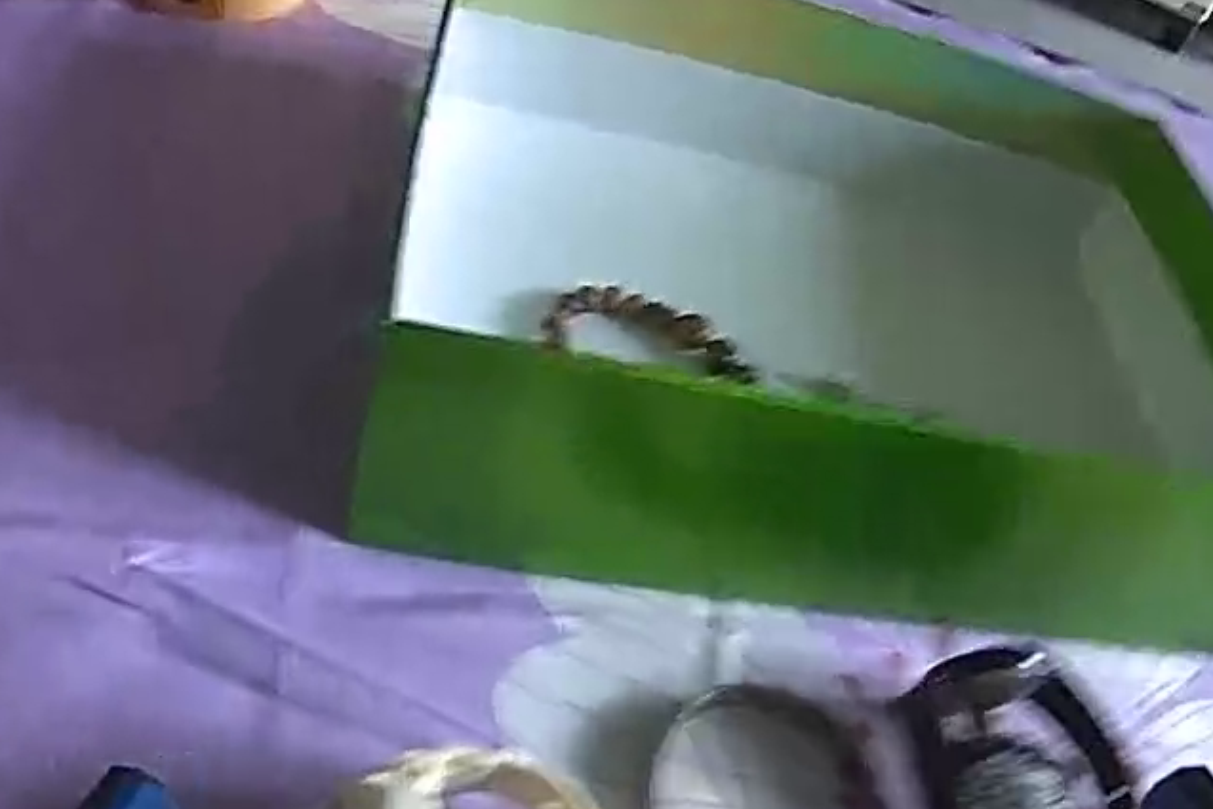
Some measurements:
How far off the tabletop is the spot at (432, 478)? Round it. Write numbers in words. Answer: three centimetres
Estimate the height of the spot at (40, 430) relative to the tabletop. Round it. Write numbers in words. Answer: zero centimetres
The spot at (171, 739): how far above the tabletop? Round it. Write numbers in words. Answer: zero centimetres
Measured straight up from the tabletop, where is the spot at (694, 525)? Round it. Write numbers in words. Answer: three centimetres
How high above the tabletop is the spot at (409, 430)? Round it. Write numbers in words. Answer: four centimetres
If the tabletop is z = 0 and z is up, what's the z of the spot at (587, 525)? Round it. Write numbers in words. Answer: two centimetres
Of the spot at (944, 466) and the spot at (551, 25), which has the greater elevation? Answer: the spot at (944, 466)
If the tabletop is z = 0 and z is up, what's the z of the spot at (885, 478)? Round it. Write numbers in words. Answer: six centimetres
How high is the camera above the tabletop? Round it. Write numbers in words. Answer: twenty-three centimetres
